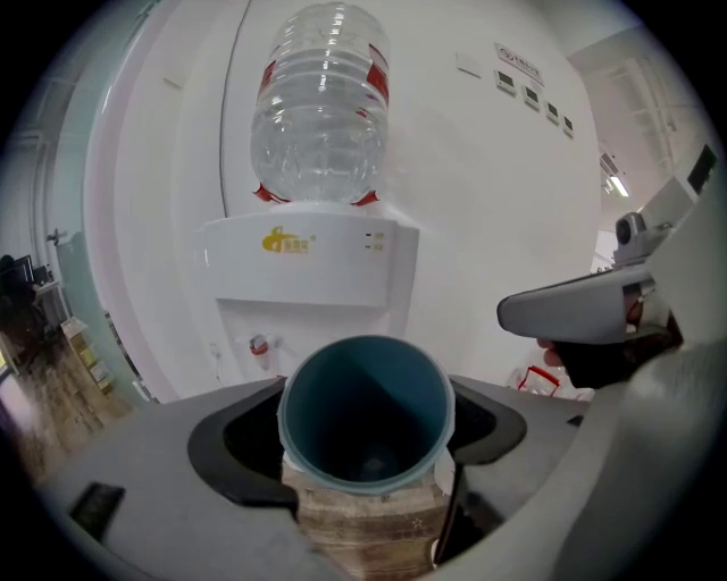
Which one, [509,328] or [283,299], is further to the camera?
[283,299]

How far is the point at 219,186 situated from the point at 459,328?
901 millimetres

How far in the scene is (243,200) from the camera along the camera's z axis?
375mm

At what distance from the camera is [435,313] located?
54.5cm

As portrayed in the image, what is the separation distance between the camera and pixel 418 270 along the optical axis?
0.492 meters

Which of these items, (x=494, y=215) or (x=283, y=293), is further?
(x=494, y=215)

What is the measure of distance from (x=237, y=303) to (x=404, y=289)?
0.232m

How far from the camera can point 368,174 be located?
24.7cm

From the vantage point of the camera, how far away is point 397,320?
0.735 ft

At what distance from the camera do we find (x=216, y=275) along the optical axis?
18.5 centimetres

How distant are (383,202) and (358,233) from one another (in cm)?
30.6

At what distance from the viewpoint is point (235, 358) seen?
0.246 metres

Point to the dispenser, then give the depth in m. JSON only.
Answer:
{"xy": [307, 261], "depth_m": 0.184}

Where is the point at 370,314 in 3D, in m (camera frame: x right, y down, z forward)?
(0.009, 0.033, 0.229)

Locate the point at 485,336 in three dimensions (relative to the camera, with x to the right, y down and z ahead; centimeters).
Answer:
(49.3, 18.7, 59.9)

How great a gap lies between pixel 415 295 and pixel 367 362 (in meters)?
0.450

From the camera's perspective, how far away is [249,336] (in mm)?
240

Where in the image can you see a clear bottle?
(320, 108)

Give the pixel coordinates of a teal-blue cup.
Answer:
(367, 407)
